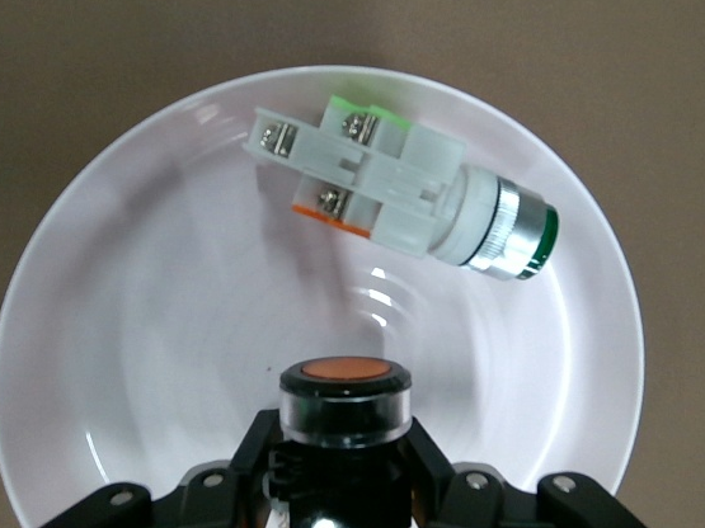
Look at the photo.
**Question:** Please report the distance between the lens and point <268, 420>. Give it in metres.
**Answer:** approximately 0.150 metres

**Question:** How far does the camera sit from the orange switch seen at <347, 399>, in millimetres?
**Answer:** approximately 118 millimetres

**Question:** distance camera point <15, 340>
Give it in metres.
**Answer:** approximately 0.133 metres

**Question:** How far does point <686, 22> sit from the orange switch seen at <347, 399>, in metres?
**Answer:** approximately 0.159 metres

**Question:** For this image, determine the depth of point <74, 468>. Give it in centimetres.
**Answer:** approximately 14.5 centimetres

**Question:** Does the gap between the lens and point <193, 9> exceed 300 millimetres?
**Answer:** no

